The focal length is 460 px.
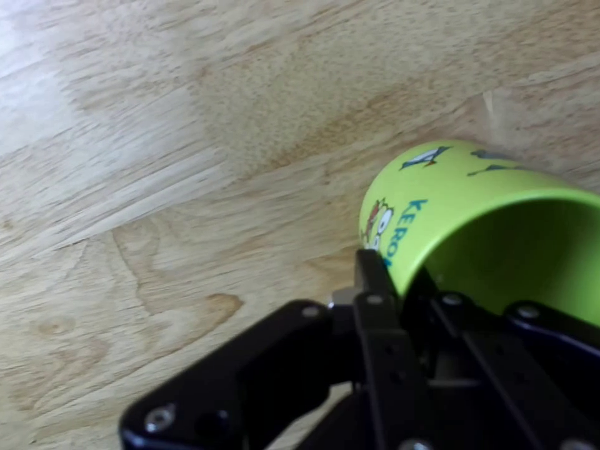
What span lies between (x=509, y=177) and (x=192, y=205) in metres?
0.146

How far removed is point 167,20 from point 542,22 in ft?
0.550

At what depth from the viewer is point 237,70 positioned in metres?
0.210

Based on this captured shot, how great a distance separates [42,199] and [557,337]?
0.225 meters

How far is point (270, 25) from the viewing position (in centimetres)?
20.5

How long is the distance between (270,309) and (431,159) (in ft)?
0.383

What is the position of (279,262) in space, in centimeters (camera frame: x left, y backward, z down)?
(1.1, -23.8, 2.0)

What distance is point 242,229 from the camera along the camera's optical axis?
0.233 meters

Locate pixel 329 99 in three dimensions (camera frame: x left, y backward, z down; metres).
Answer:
(-0.014, -0.214, -0.059)

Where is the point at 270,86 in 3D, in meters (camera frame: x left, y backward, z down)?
(0.013, -0.212, -0.064)

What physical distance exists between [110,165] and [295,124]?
0.091 meters

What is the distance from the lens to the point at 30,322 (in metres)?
0.247

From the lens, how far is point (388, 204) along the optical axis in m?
0.182

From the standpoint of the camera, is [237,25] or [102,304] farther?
[102,304]

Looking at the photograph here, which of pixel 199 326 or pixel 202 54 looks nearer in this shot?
pixel 202 54

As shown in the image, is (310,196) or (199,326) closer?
(310,196)

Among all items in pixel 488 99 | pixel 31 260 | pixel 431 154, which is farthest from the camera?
pixel 31 260

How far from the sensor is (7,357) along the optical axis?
0.829ft

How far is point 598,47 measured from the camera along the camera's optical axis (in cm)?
20.9

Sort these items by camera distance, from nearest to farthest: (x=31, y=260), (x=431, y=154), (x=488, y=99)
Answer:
1. (x=431, y=154)
2. (x=488, y=99)
3. (x=31, y=260)

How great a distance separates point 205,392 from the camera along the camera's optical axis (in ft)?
0.299

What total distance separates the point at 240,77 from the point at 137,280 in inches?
4.56

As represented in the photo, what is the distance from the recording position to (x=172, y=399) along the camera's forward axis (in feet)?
0.291
